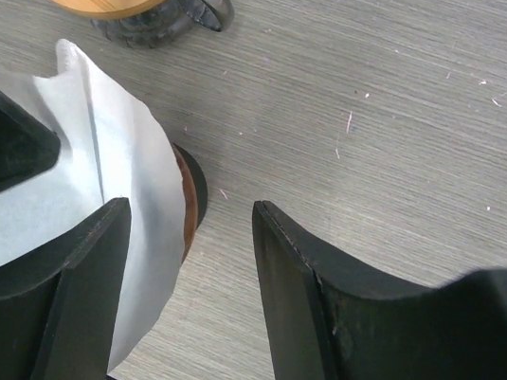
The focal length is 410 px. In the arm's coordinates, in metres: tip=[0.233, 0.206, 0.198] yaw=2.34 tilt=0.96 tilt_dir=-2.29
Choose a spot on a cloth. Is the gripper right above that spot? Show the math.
Cloth: pixel (117, 163)
Going straight down, the gripper lands at: (220, 199)
Error right in the picture ≈ -0.024 m
Error up in the picture ≈ 0.016 m
Picture right, in the arm's axes = (cos(yaw), sin(yaw)) = (cos(2.34), sin(2.34)) = (-0.696, 0.718)
Picture up, in the arm's axes = (-sin(yaw), cos(yaw)) = (-0.718, -0.696)
Move = error right × picture right + error up × picture up = -0.024 × (-0.696, 0.718) + 0.016 × (-0.718, -0.696) = (0.005, -0.028) m
Target = tip + move = (0.233, 0.206) + (0.005, -0.028) = (0.238, 0.178) m
Distance to move = √(0.005² + (-0.028)²) = 0.028 m
Lined up (within 0.02 m)? 0.028 ≥ 0.02, so no
